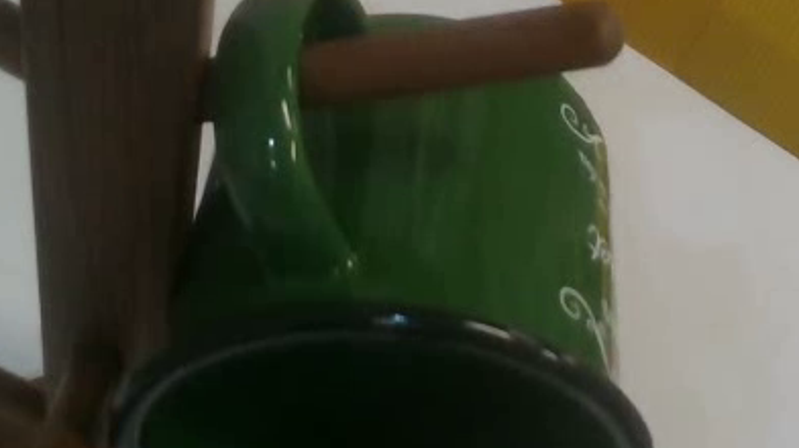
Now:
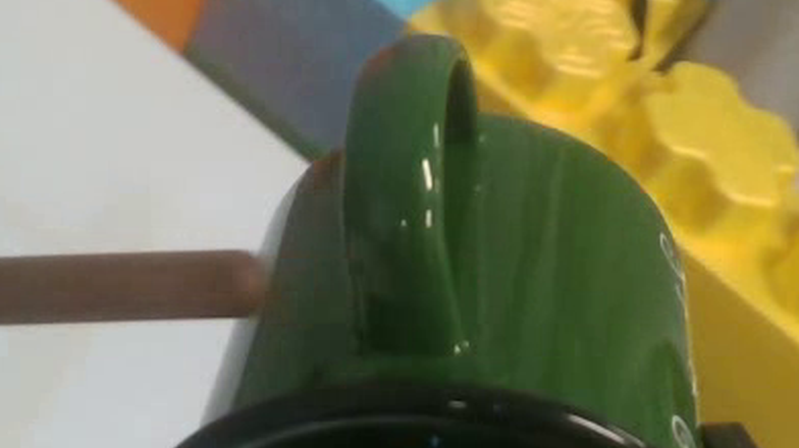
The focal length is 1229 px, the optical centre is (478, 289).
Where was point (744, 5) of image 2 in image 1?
out of view
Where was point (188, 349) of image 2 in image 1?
hidden
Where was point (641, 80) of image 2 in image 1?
out of view
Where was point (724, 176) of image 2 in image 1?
out of view
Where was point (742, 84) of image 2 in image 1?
out of view
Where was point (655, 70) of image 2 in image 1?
out of view
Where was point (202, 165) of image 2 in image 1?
out of view
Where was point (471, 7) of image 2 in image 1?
out of view
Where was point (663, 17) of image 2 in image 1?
out of view
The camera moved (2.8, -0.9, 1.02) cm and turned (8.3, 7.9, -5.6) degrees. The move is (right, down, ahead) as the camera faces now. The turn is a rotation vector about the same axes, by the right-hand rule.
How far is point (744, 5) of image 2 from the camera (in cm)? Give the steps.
Same point in image 1: out of view, so can't triangulate
Depth by eye ~ 104.8 cm
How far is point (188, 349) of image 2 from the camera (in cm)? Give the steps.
Same point in image 1: hidden, so can't triangulate
Depth by eye ~ 51.2 cm
